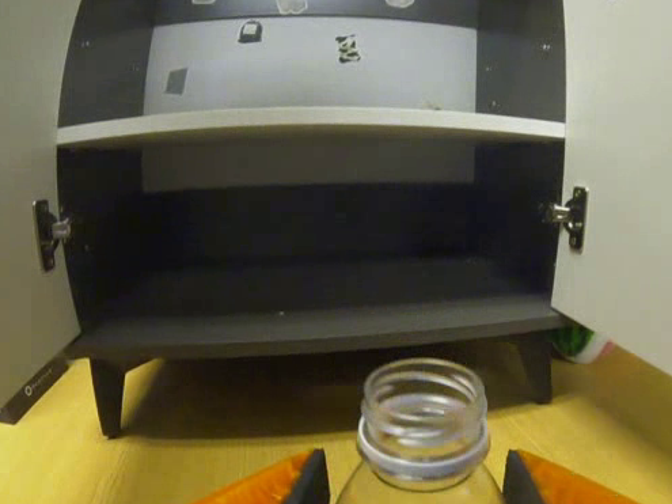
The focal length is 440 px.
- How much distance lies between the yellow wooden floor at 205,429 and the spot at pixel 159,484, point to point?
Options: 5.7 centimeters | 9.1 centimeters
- 9.1 centimeters
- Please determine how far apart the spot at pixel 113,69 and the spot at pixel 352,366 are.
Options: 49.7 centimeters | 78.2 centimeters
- 49.7 centimeters
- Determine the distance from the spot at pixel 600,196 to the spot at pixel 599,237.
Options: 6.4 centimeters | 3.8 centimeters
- 3.8 centimeters
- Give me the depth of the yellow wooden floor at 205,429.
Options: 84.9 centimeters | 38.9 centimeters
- 38.9 centimeters
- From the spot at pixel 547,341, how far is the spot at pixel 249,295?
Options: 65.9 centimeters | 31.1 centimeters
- 31.1 centimeters
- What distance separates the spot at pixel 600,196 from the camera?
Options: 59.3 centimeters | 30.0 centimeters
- 30.0 centimeters
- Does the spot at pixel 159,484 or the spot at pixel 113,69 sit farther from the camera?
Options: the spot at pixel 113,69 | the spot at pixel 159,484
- the spot at pixel 113,69
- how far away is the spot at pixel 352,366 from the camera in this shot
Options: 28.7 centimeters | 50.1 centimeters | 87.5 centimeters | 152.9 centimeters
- 50.1 centimeters
